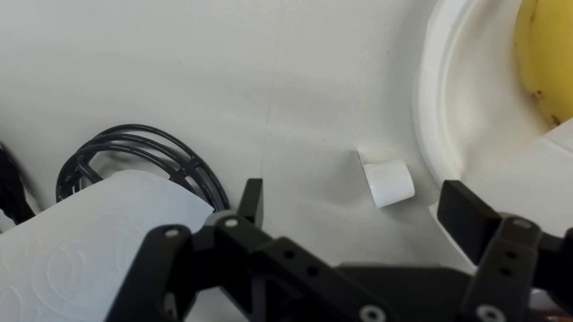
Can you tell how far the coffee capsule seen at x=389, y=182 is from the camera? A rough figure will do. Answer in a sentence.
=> From the viewpoint of this photo, the coffee capsule seen at x=389, y=182 is 22 centimetres away.
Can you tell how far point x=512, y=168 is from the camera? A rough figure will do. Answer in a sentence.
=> From the viewpoint of this photo, point x=512, y=168 is 19 centimetres away.
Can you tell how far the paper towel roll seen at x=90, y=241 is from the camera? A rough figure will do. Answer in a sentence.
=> From the viewpoint of this photo, the paper towel roll seen at x=90, y=241 is 19 centimetres away.
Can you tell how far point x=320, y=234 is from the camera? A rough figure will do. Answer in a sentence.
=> From the viewpoint of this photo, point x=320, y=234 is 28 centimetres away.
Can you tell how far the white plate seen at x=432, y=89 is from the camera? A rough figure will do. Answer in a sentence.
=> From the viewpoint of this photo, the white plate seen at x=432, y=89 is 20 centimetres away.
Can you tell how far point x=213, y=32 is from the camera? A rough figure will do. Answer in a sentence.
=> From the viewpoint of this photo, point x=213, y=32 is 24 centimetres away.
